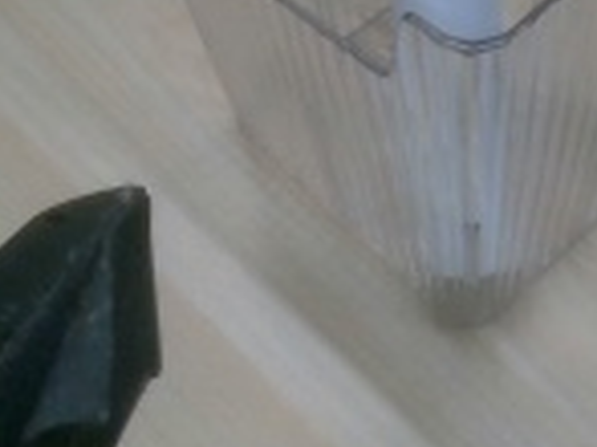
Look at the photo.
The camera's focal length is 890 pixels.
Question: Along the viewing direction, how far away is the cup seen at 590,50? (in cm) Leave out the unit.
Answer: 14.8

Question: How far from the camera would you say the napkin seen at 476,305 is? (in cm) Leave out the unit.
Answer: Not visible.

